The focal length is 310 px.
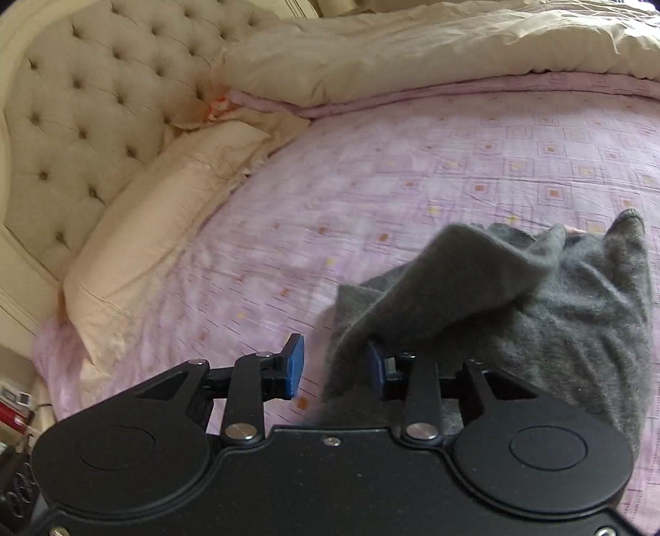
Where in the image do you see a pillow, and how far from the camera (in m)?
[166, 215], 0.505 m

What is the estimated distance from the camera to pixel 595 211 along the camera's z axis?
19.3cm

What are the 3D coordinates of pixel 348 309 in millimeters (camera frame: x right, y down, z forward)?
(11, 30, 231)

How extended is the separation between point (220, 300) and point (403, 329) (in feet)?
0.858

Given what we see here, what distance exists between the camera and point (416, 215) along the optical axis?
29.1 cm

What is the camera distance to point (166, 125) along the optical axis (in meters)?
0.750

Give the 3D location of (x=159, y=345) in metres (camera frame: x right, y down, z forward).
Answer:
(-0.230, 0.101, 0.351)

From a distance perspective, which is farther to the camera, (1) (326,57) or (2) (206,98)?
(2) (206,98)

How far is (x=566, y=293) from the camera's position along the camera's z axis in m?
0.163

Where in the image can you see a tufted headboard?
(82, 102)

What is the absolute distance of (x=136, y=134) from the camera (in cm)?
68.4

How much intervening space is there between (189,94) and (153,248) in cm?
61.3

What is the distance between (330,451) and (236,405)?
0.086 ft

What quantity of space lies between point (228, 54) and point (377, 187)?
23.97 inches

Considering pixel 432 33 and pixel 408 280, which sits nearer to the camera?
pixel 408 280

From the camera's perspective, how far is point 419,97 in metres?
0.476

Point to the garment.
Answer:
[536,313]

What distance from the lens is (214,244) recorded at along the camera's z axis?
17.75 inches

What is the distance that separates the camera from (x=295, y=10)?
1.060m

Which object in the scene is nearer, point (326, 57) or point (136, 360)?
point (136, 360)
